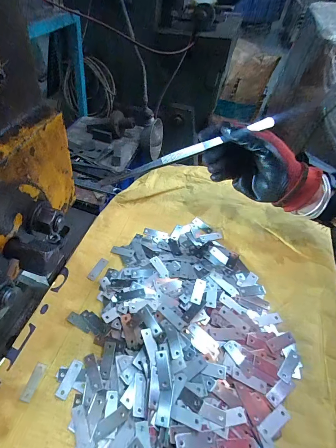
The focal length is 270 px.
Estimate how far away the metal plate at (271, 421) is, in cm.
24.7
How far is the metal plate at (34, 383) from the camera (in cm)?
27.5
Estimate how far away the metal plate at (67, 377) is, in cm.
27.3
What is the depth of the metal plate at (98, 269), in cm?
36.8
